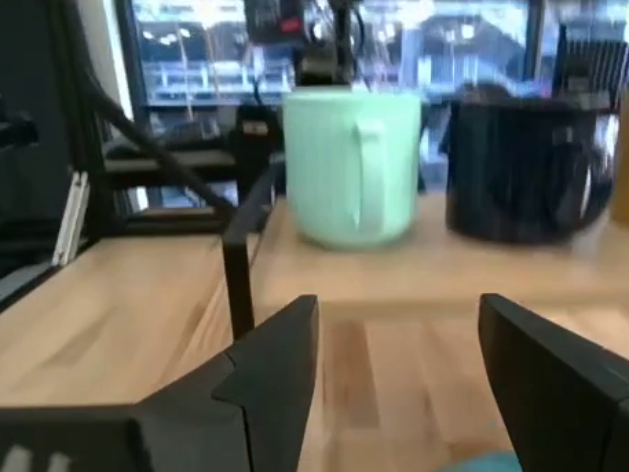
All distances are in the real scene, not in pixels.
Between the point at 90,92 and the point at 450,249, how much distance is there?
2.126 ft

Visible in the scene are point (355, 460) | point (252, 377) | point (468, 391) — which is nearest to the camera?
point (252, 377)

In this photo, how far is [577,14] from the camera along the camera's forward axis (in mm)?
3091

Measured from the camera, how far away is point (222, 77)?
3314 millimetres

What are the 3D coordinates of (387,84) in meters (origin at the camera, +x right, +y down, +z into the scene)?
(0.561, -1.155, 3.366)

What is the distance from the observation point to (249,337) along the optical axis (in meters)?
0.08

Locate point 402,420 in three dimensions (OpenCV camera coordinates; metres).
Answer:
(0.068, 0.142, 0.337)

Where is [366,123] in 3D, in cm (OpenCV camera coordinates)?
(2.8, -5.9, 23.2)

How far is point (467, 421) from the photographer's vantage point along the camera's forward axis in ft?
1.09

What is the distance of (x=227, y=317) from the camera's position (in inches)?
19.94

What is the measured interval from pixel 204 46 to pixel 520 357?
3556 millimetres

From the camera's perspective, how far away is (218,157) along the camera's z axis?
111.7cm

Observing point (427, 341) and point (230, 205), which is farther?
point (230, 205)

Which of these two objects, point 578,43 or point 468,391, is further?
point 578,43

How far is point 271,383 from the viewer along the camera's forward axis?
0.07 m

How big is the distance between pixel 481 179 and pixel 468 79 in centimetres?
342.7

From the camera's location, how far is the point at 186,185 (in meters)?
0.77

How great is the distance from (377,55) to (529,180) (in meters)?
3.35

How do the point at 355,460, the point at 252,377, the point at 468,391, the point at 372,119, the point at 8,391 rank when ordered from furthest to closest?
1. the point at 8,391
2. the point at 468,391
3. the point at 355,460
4. the point at 372,119
5. the point at 252,377

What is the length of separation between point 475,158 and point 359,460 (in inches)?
8.54

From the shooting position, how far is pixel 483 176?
26.3cm

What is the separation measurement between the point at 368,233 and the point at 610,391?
0.673 feet

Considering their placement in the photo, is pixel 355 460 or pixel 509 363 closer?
pixel 509 363
